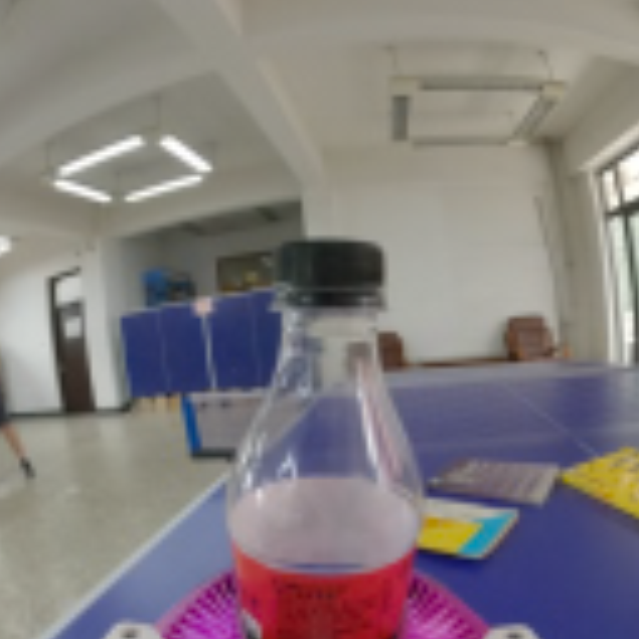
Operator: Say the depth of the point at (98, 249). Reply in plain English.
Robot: The estimated depth of the point at (98, 249) from the camera is 680.2 centimetres.
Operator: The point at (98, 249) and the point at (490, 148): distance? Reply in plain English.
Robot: Between the point at (98, 249) and the point at (490, 148), the distance is 644.3 centimetres.
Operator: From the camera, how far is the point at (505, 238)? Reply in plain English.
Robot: Measured from the camera, the point at (505, 238) is 590.8 centimetres away.
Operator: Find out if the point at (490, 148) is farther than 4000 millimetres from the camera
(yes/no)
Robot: yes
